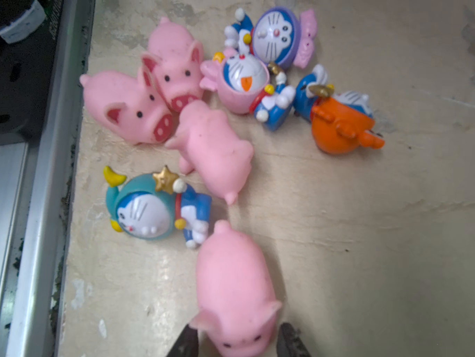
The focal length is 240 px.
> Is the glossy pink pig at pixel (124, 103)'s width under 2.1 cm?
nope
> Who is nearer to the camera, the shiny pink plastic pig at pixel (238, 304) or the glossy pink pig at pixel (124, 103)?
the shiny pink plastic pig
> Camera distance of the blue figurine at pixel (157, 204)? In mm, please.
approx. 101 mm
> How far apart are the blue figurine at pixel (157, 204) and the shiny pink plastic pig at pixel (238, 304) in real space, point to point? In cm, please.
approx. 5.1 cm
